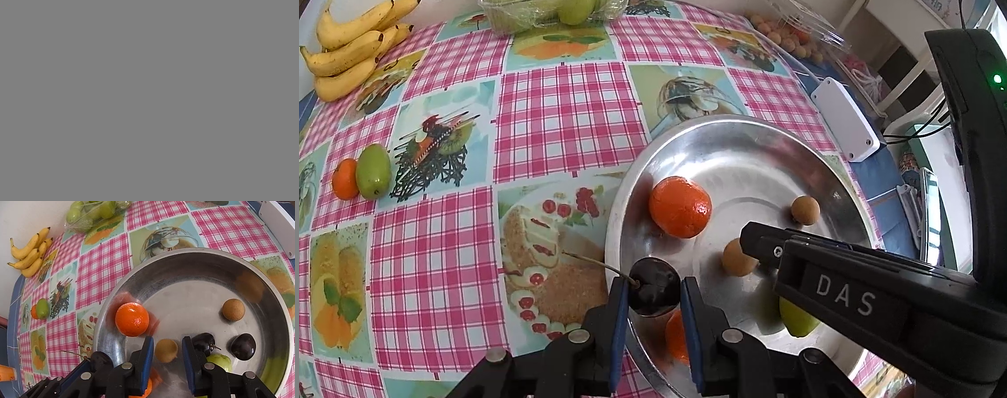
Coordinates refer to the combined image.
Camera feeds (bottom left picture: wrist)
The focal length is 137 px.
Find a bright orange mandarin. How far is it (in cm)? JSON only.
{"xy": [132, 319], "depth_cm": 14.6}
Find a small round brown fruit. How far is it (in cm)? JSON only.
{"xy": [166, 351], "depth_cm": 14.8}
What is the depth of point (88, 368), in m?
0.121
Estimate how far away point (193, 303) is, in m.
0.169
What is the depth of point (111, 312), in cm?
16.2
